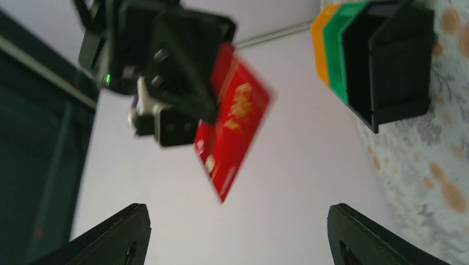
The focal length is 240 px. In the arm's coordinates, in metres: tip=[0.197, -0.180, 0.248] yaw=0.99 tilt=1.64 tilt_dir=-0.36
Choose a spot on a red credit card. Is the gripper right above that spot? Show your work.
Red credit card: at (223, 139)
Spot straight below the gripper: right of the image
Offset right in the image ≈ 0.003 m
Offset up in the image ≈ -0.055 m
Image right, in the arm's axes = (cos(yaw), sin(yaw)) = (cos(0.99), sin(0.99)) = (0.549, 0.836)
Image up, in the arm's axes = (-sin(yaw), cos(yaw)) = (-0.836, 0.549)
Move = offset right * image right + offset up * image up = 0.003 * (0.549, 0.836) + (-0.055) * (-0.836, 0.549) = (0.048, -0.028) m
Target = tip + move = (0.197, -0.180) + (0.048, -0.028) = (0.245, -0.208) m
Distance to move = sqrt(0.048^2 + (-0.028)^2) = 0.056 m
Lined up (within 0.02 m)? 0.056 >= 0.02, so no
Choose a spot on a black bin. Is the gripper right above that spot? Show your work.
Black bin: at (388, 35)
Spot straight below the gripper: right of the image
Offset right in the image ≈ 0.063 m (measured parallel to the ground, though from here the point appears left of the landing spot)
Offset up in the image ≈ -0.262 m
Image right, in the arm's axes = (cos(yaw), sin(yaw)) = (cos(0.99), sin(0.99)) = (0.549, 0.836)
Image up, in the arm's axes = (-sin(yaw), cos(yaw)) = (-0.836, 0.549)
Move = offset right * image right + offset up * image up = 0.063 * (0.549, 0.836) + (-0.262) * (-0.836, 0.549) = (0.254, -0.091) m
Target = tip + move = (0.197, -0.180) + (0.254, -0.091) = (0.451, -0.271) m
Distance to move = sqrt(0.254^2 + (-0.091)^2) = 0.270 m
Lined up (within 0.02 m)? 0.270 >= 0.02, so no
